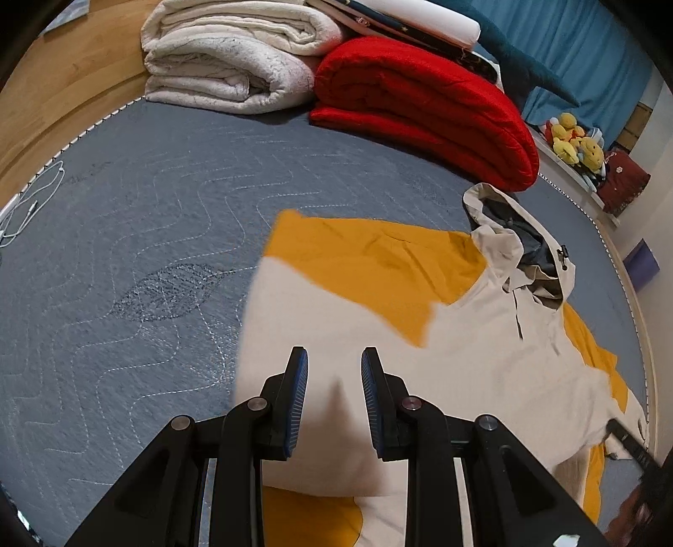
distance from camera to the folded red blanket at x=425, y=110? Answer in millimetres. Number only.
418
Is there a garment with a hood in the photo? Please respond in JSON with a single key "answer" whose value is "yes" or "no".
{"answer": "yes"}
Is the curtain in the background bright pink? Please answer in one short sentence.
No, the curtain in the background is blue.
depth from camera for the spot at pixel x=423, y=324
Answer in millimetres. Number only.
258
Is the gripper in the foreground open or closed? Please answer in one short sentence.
The gripper is open.
